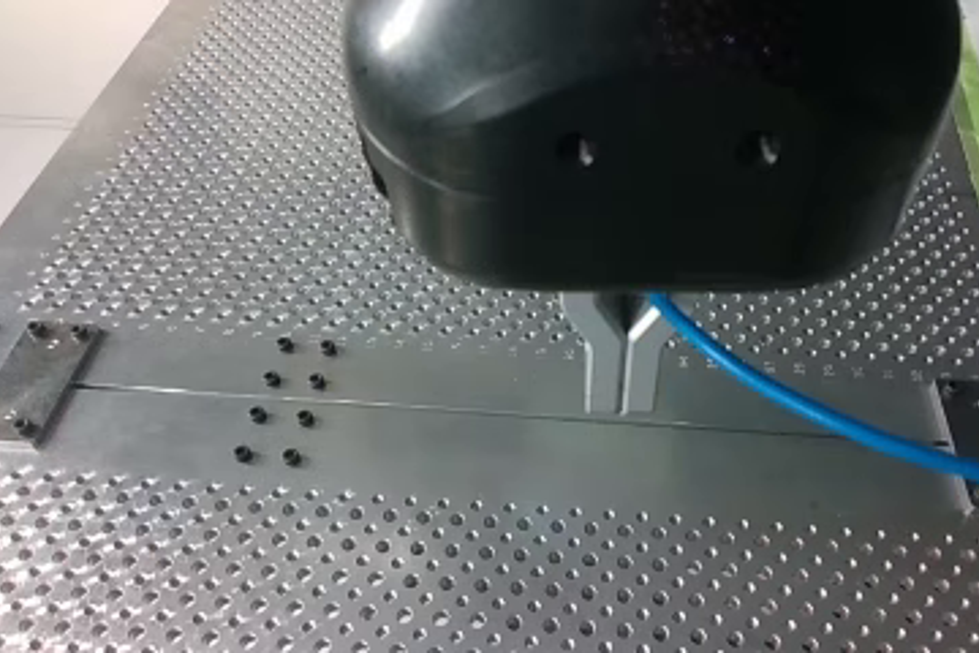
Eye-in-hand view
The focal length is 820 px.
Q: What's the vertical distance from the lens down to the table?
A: ~43.8 centimetres.
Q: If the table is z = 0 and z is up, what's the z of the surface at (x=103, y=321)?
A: ~0.0 centimetres.
